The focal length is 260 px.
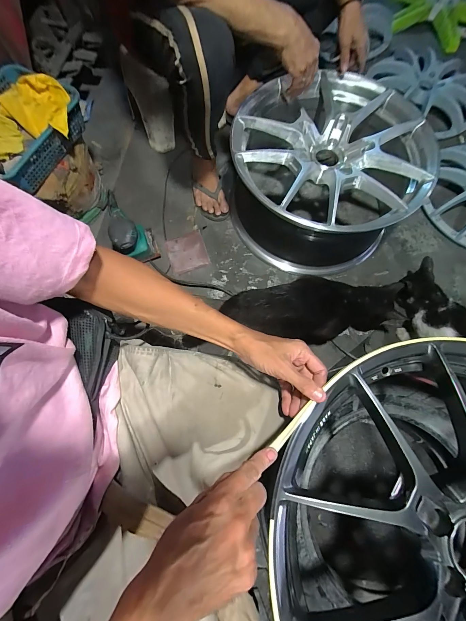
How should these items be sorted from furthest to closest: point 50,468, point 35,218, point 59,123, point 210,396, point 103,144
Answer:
point 103,144
point 59,123
point 210,396
point 50,468
point 35,218

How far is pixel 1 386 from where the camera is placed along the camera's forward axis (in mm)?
222

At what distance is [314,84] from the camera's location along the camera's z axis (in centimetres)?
73.5

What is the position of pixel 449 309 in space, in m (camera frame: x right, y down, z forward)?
(0.522, -0.001, 0.637)

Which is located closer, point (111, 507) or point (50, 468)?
point (50, 468)

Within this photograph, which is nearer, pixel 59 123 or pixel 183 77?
pixel 183 77

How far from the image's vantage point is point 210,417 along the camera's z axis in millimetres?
394

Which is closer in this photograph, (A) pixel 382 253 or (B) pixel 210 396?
(B) pixel 210 396

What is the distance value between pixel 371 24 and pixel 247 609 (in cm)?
195.6

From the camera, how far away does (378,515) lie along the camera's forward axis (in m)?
0.31

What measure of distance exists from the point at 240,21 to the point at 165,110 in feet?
1.66

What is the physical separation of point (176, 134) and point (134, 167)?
19.0 cm

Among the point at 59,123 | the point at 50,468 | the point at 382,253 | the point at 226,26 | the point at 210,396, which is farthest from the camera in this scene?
the point at 382,253

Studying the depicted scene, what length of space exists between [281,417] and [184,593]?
0.780 feet

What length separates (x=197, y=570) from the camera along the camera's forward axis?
22.6cm

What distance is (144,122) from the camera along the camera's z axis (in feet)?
2.98

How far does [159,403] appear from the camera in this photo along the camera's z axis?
0.39m

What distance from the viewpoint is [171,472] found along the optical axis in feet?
1.29

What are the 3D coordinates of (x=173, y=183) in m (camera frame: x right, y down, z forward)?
(-0.208, -0.447, 0.926)

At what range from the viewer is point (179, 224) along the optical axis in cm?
88.0

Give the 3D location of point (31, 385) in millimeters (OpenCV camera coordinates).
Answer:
(-195, 73, 255)

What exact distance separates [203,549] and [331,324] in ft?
1.66

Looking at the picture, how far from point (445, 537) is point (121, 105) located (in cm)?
150.1
